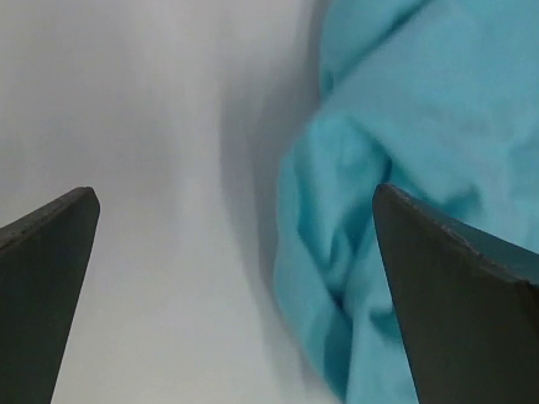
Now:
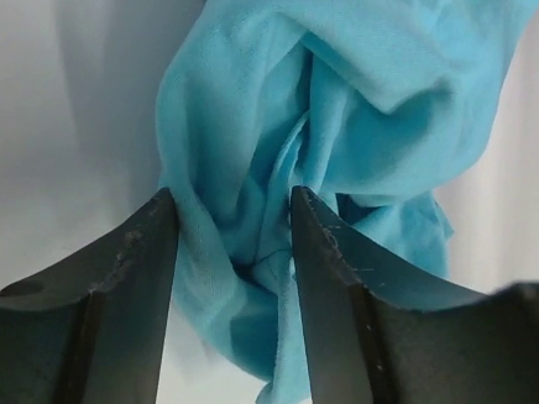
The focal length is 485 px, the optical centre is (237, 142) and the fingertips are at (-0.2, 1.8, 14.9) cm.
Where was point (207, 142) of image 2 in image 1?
[309, 200]
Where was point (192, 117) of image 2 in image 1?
[300, 183]
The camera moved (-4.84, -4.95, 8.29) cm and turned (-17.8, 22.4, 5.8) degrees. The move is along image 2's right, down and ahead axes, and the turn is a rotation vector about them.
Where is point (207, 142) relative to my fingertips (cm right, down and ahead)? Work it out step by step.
Same point in image 1: (309, 200)
Lens distortion: small
With the camera's turn undone = (309, 200) rotated by (17.8, -22.4, -5.8) degrees = (113, 48)
Disparity in x = 113 − 207 = -94 px
Pixels from centre = 113 − 237 = -124 px
Depth = (focal length × move right − pixels from centre × move ahead) ÷ disparity = (485 × (-4.84) − (-124) × 8.29) ÷ (-94) = (-2347.4 − (-1027.96)) ÷ (-94) = -1319.44 ÷ (-94) = 14.0 cm
Right of the camera = (x − centre x) × depth ÷ focal length = (207 − 237) × 14.0 ÷ 485 = -0.9 cm
Down from the camera = (y − centre y) × depth ÷ focal length = (142 − 142) × 14.0 ÷ 485 = 0.0 cm
Offset = (right, down, depth) − fingertips = (-0.9, 0.0, 14.0) − (-0.2, 1.8, 14.9) = (-0.7, -1.8, -0.9) cm
Between the fingers? no
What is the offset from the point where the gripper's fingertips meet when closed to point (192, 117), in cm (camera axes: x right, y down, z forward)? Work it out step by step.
Same point in image 1: (300, 183)
Lens distortion: small
With the camera's turn undone = (300, 183) rotated by (17.8, -22.4, -5.8) degrees = (101, 31)
Disparity in x = 101 − 192 = -91 px
Pixels from centre = 101 − 237 = -136 px
Depth = (focal length × move right − pixels from centre × move ahead) ÷ disparity = (485 × (-4.84) − (-136) × 8.29) ÷ (-91) = (-2347.4 − (-1127.44)) ÷ (-91) = -1219.96 ÷ (-91) = 13.4 cm
Right of the camera = (x − centre x) × depth ÷ focal length = (192 − 237) × 13.4 ÷ 485 = -1.2 cm
Down from the camera = (y − centre y) × depth ÷ focal length = (117 − 142) × 13.4 ÷ 485 = -0.7 cm
Offset = (right, down, depth) − fingertips = (-1.2, -0.7, 13.4) − (-0.2, 1.8, 14.9) = (-1.0, -2.5, -1.5) cm
Between the fingers? no
